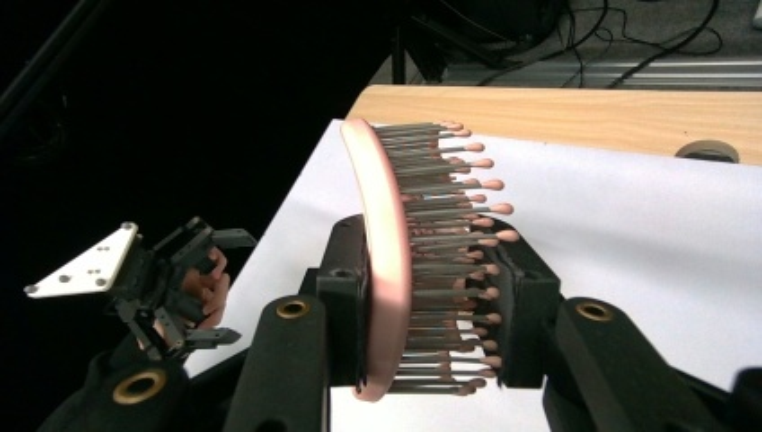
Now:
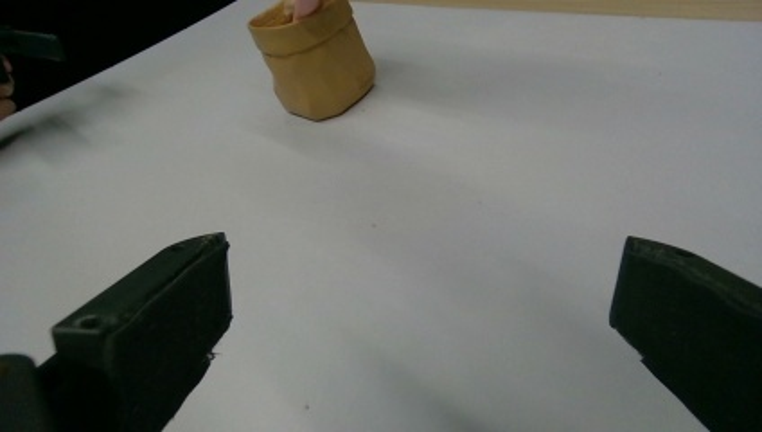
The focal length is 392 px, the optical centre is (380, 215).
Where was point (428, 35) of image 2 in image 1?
[550, 196]
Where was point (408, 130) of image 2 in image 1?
hidden
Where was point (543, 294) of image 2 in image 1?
out of view
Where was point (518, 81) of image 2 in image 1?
[664, 276]
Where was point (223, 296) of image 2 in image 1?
on the gripper
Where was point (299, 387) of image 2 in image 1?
out of view
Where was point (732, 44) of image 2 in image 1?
out of view
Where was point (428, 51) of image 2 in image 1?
[559, 224]
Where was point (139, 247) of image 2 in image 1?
out of view
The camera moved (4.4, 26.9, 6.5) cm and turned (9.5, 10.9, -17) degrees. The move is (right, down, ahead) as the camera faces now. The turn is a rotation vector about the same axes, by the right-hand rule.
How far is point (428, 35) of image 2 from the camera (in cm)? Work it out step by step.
Match in image 1: (550, 196)
Lens distortion: small
Without the rotation = (550, 196) rotated by (-9.5, -10.9, 17) degrees = (459, 297)
Disparity in y = 297 - 35 = 262 px
Pixels from centre = 297 - 215 = 82 px
Depth = (focal length × move down - pixels from centre × move ahead) / disparity = (392 × 26.9 - 82 × 6.5) / 262 = (10544.8 - 533) / 262 = 10011.8 / 262 = 38.2 cm
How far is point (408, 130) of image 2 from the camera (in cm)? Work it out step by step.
Match in image 1: hidden, so can't triangulate
Estimated depth ≈ 27.9 cm
